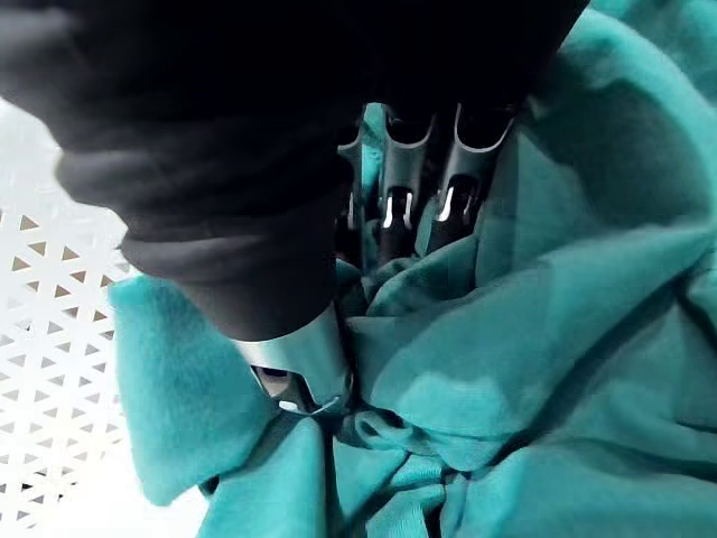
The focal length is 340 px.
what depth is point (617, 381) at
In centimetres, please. 7.4 cm
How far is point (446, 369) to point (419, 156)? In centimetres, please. 5.3 cm
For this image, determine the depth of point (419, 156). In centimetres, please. 8.6 cm
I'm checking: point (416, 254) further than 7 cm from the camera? yes
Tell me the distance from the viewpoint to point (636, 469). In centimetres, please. 7.1 cm
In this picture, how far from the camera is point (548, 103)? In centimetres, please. 8.1 cm
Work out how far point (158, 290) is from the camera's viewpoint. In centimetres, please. 7.2 cm
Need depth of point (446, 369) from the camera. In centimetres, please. 7.5 cm
